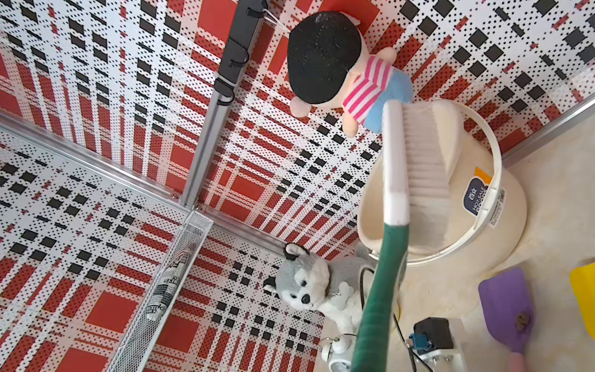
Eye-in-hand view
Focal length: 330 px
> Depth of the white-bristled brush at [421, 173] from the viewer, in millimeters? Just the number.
136
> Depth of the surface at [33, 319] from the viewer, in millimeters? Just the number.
728
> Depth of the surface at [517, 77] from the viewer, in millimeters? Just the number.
474
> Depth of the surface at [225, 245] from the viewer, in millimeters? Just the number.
954
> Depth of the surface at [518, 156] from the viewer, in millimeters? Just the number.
504
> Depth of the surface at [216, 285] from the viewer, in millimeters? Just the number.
891
